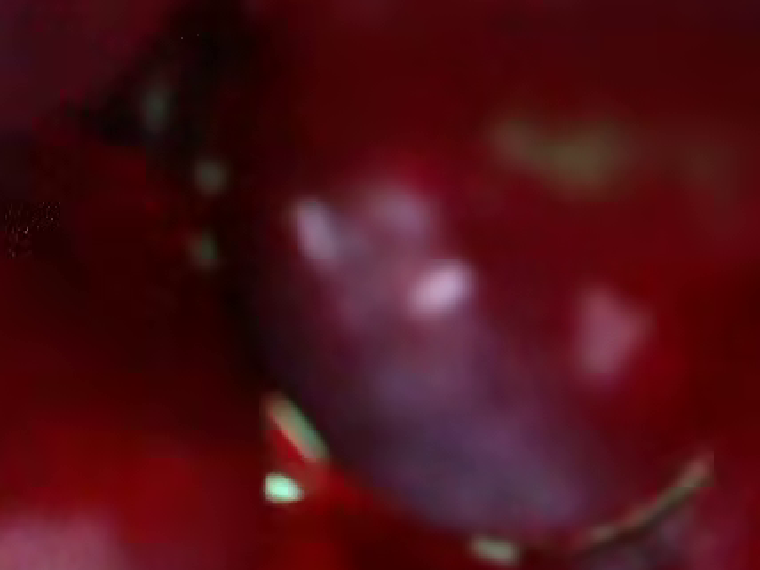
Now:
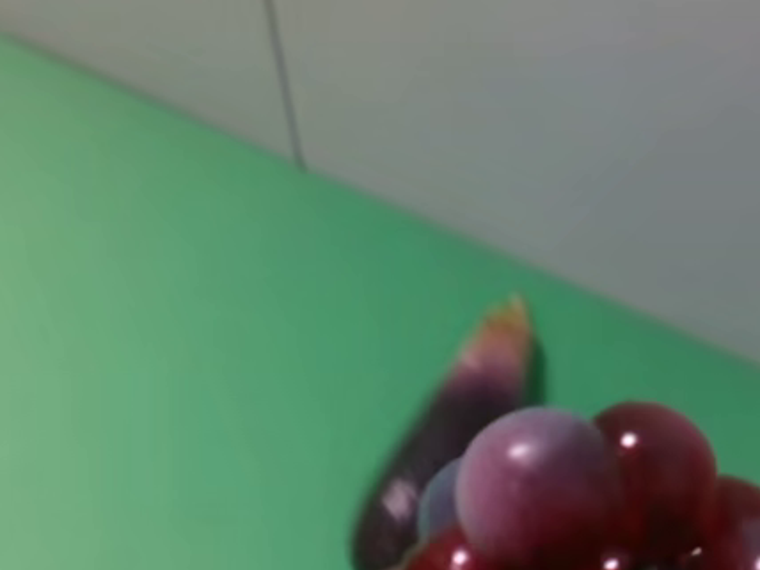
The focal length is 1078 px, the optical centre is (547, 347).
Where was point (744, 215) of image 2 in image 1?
out of view
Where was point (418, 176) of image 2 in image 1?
out of view
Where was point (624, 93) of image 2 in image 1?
out of view
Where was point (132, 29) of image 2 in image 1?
out of view
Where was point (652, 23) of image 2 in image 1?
out of view
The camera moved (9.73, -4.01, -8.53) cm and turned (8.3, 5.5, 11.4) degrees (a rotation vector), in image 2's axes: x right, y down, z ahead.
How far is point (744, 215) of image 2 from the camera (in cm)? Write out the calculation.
Match in image 1: out of view, so can't triangulate
Estimated depth ≈ 45.8 cm
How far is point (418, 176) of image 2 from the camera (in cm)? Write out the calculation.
Match in image 1: out of view, so can't triangulate
Estimated depth ≈ 55.7 cm
